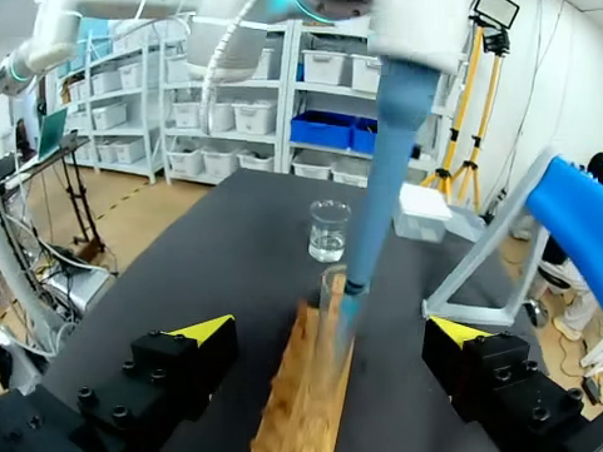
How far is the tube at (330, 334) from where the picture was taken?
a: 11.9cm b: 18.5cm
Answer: a
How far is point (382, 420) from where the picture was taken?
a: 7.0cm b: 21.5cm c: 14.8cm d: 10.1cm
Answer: b
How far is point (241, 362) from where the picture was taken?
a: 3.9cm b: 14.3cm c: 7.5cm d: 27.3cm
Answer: d
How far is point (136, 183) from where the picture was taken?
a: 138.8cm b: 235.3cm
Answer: b
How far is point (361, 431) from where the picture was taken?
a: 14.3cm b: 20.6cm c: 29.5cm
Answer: b
